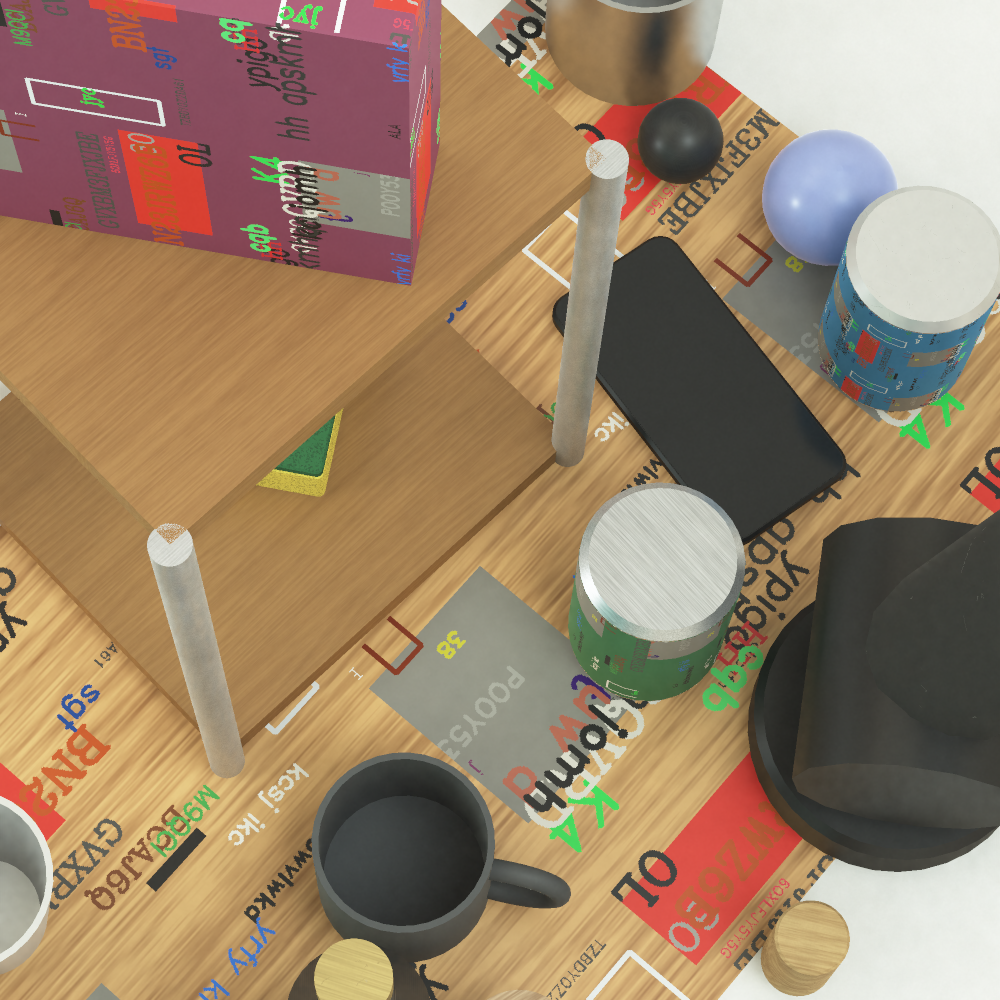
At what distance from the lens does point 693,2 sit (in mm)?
1403

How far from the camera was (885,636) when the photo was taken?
122.9 cm

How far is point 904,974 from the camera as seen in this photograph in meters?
1.35

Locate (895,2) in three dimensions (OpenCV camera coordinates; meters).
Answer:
(0.204, -0.257, 1.515)

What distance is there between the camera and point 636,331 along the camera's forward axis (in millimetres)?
1443

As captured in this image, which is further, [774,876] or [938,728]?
[774,876]

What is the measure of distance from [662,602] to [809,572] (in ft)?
0.47

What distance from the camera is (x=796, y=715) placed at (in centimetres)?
135.5

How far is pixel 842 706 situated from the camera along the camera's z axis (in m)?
1.25

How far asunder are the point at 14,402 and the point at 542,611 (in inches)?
10.77

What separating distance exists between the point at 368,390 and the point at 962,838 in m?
0.35

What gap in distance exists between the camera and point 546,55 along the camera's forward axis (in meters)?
1.50

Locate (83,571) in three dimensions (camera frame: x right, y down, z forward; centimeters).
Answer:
(-19.7, 3.4, 138.9)

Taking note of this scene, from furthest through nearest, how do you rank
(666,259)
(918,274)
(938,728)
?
(666,259) > (918,274) > (938,728)

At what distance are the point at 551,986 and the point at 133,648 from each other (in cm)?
25.0

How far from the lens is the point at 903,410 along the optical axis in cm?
143.6
